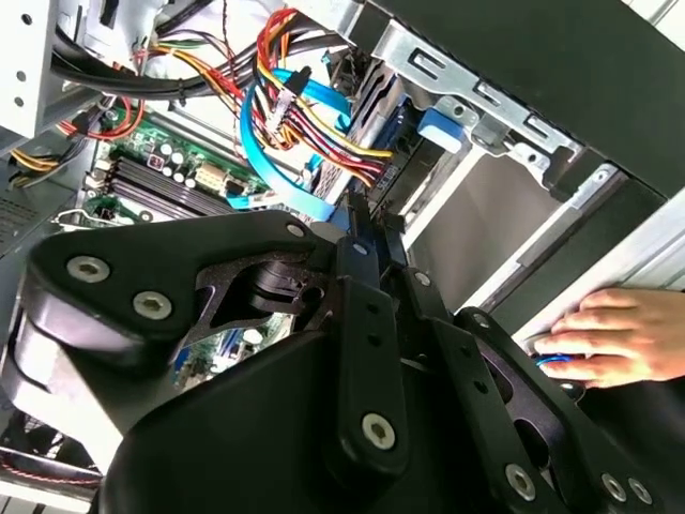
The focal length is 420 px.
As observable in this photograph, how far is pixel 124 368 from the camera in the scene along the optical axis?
2.64 inches

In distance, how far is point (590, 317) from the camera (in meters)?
0.387

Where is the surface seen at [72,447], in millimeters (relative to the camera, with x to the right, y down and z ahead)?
(-215, 154, 335)

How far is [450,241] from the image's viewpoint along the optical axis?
0.287 metres

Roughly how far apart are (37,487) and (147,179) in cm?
24.3

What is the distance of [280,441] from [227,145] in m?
0.291

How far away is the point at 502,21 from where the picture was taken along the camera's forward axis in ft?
0.410

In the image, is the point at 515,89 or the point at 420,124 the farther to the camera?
the point at 420,124

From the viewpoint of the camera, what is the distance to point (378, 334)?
85mm

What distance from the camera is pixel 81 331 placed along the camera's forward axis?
64 millimetres

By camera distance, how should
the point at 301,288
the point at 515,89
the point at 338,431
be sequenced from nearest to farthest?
the point at 338,431 < the point at 301,288 < the point at 515,89

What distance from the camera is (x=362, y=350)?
79mm

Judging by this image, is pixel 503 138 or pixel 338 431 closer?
pixel 338 431

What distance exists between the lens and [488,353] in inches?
4.45

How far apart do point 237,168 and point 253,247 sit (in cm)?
24.5

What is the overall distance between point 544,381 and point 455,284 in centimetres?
15.3

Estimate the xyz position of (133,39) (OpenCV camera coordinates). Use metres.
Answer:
(-0.115, -0.120, 0.233)

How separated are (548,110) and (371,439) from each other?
12.5cm

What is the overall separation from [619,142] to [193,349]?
0.415m

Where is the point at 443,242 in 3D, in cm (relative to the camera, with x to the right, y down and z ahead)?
(7.2, -0.9, 29.6)

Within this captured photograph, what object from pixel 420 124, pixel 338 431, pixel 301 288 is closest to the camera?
pixel 338 431

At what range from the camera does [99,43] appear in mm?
234

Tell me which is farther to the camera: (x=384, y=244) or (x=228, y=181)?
(x=228, y=181)
